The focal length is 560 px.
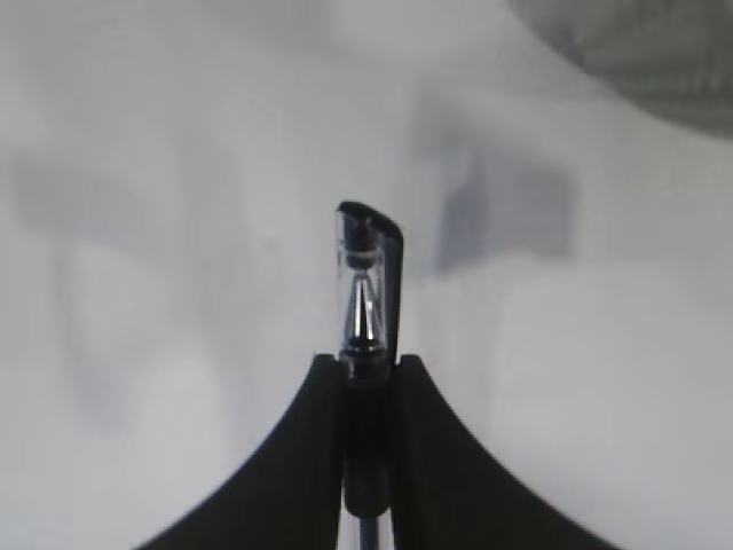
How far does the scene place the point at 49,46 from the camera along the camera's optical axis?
0.17 metres

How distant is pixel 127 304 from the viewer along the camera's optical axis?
7.06 inches

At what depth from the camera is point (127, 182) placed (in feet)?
0.56

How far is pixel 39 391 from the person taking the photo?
189 millimetres

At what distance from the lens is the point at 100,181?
0.17m

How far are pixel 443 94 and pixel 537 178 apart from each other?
35 millimetres

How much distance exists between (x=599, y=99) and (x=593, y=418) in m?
0.09

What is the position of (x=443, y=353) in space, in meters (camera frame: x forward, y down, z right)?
(0.171, 0.030, 0.023)

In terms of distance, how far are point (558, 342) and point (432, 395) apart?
82mm

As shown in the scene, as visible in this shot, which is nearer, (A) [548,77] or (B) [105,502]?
(A) [548,77]

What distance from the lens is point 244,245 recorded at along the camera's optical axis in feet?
0.56

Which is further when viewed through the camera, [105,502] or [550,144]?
[105,502]

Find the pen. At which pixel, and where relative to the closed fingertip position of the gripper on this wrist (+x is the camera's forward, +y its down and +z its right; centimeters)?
(367, 288), offset (-1.4, -1.9, 0.1)

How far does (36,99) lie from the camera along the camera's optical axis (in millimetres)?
169

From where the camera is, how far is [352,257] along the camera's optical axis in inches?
4.17

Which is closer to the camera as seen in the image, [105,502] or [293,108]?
[293,108]

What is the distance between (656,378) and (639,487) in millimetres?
35

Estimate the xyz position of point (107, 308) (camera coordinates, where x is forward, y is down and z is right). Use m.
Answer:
(0.180, 0.018, -0.084)
